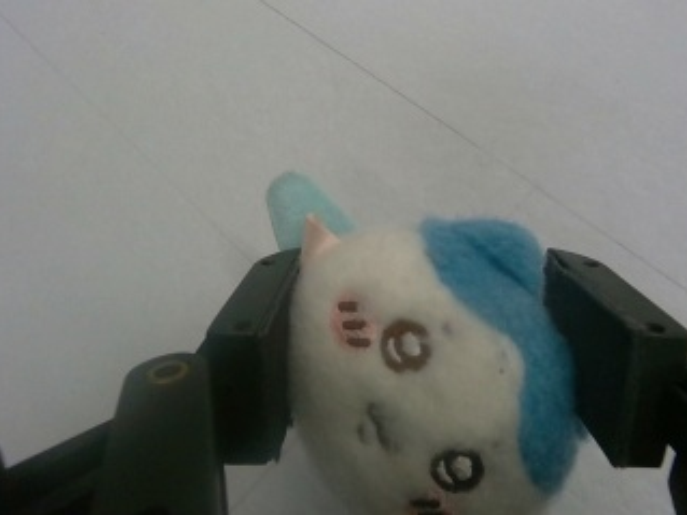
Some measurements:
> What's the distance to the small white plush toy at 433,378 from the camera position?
The camera is 6.5 centimetres from the small white plush toy at 433,378.
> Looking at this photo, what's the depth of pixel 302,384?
7.4 centimetres, roughly.
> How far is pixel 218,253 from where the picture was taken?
18.2 centimetres from the camera.
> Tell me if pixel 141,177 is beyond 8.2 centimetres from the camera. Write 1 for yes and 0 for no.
1
